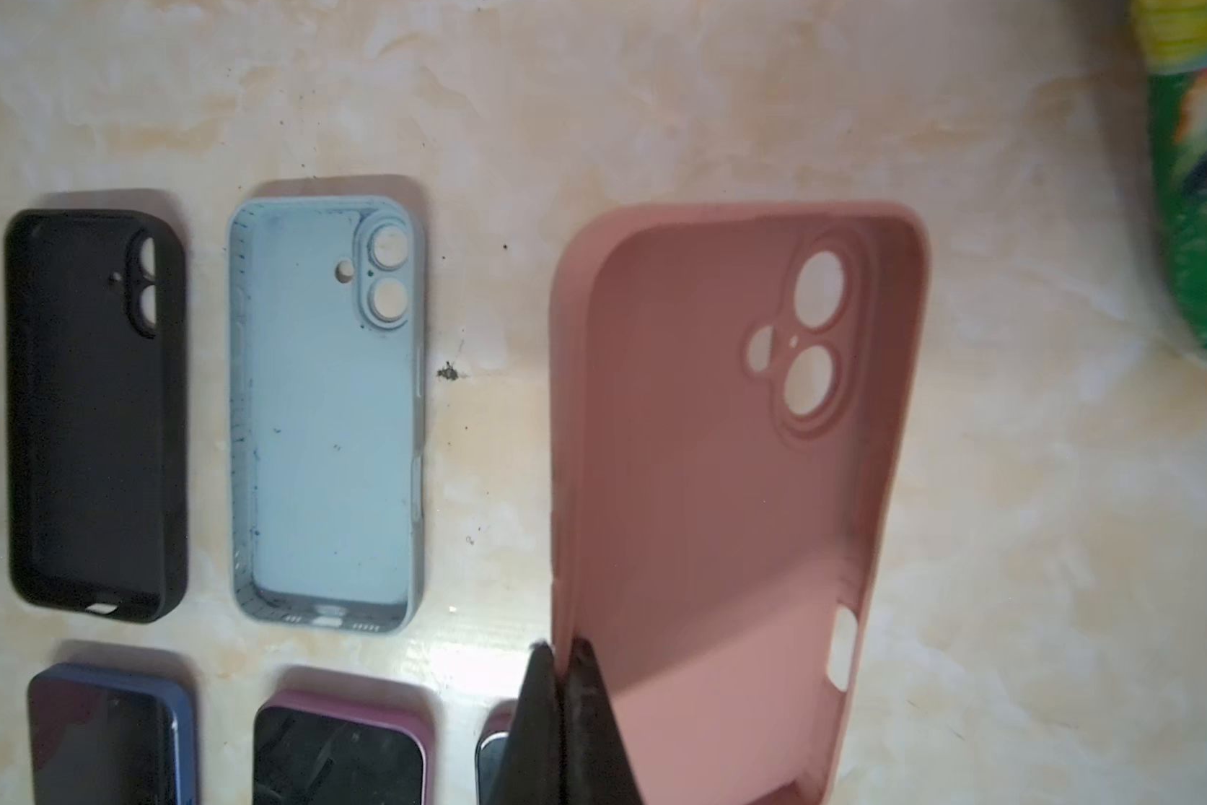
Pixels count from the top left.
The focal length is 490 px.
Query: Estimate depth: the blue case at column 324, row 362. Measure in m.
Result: around 0.19 metres
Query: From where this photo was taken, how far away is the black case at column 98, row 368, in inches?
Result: around 8 inches
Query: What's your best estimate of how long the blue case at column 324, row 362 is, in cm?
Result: around 15 centimetres
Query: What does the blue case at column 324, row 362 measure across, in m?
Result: around 0.08 metres
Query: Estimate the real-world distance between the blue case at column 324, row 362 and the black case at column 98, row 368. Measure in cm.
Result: around 9 centimetres
